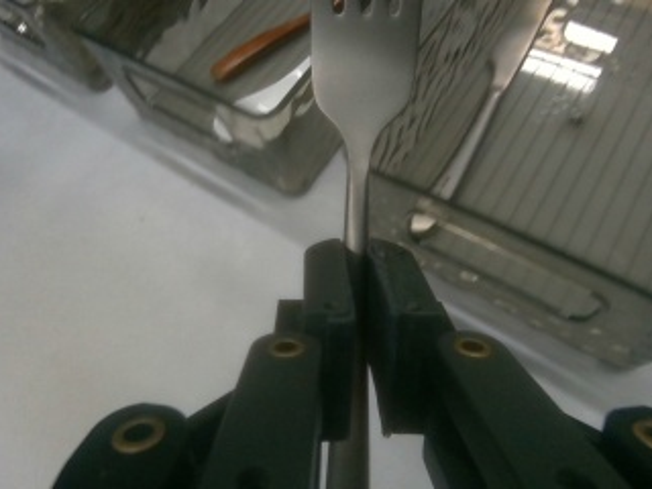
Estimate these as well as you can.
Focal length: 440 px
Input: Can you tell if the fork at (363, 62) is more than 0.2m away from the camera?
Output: no
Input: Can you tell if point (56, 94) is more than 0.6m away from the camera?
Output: no
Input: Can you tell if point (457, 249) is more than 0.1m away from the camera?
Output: yes
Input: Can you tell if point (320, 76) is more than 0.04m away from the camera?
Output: yes
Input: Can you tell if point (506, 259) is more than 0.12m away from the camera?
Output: yes
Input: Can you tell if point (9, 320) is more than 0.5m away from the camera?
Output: no
